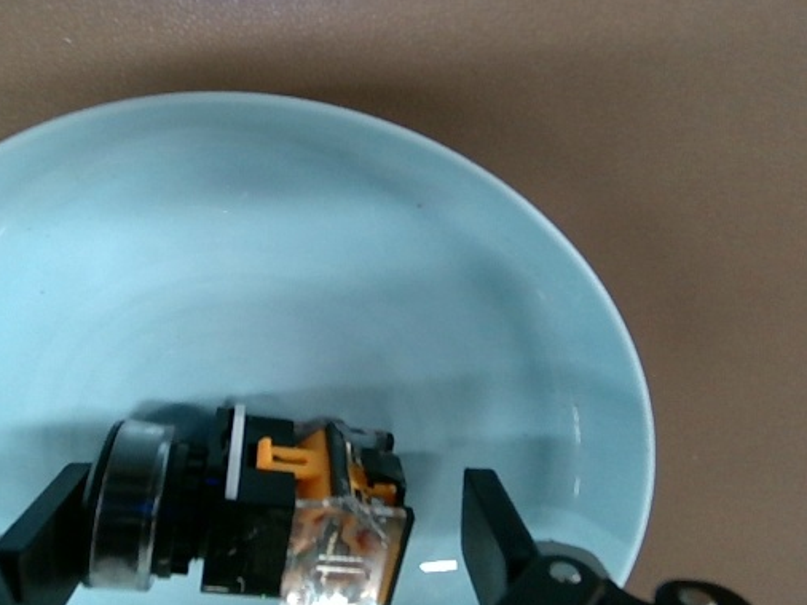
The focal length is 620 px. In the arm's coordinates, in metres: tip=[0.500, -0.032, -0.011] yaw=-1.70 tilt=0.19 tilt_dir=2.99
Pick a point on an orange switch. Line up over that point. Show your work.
Orange switch: pixel (291, 494)
Spot straight below the gripper: (286, 483)
Offset right in the picture ≈ 0.003 m
Offset up in the picture ≈ 0.022 m
Picture right, in the arm's axes = (cos(yaw), sin(yaw)) = (cos(-1.70), sin(-1.70)) = (-0.129, -0.992)
Picture up, in the arm's axes = (-sin(yaw), cos(yaw)) = (0.992, -0.129)
Move = offset right × picture right + offset up × picture up = 0.003 × (-0.129, -0.992) + 0.022 × (0.992, -0.129) = (0.021, -0.006) m
New position = tip + move = (0.500, -0.032) + (0.021, -0.006) = (0.521, -0.038) m
Length of the move = √(0.021² + (-0.006)²) = 0.022 m
Lined up already (within 0.02 m)? 0.022 ≥ 0.02, so no
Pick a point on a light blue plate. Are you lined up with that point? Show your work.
Light blue plate: pixel (246, 273)
Spot straight below the gripper: (286, 483)
Offset right in the picture ≈ -0.007 m
Offset up in the picture ≈ 0.062 m
Picture right, in the arm's axes = (cos(yaw), sin(yaw)) = (cos(-1.70), sin(-1.70)) = (-0.129, -0.992)
Picture up, in the arm's axes = (-sin(yaw), cos(yaw)) = (0.992, -0.129)
Move = offset right × picture right + offset up × picture up = -0.007 × (-0.129, -0.992) + 0.062 × (0.992, -0.129) = (0.062, -0.001) m
New position = tip + move = (0.500, -0.032) + (0.062, -0.001) = (0.562, -0.033) m
Length of the move = √(0.062² + (-0.001)²) = 0.062 m
Lined up (within 0.02 m)? 0.062 ≥ 0.02, so no
